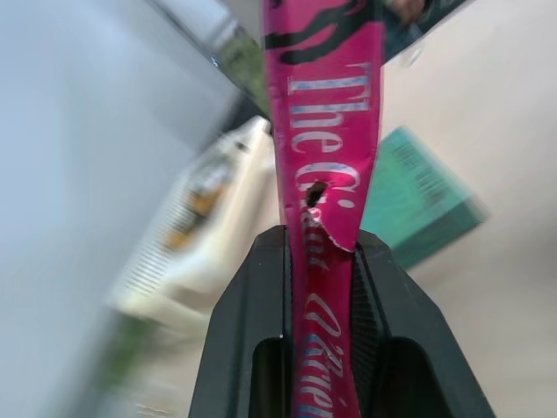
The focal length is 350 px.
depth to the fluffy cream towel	Fluffy cream towel not found.
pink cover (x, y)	(323, 130)
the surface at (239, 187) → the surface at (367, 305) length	18.2 in.
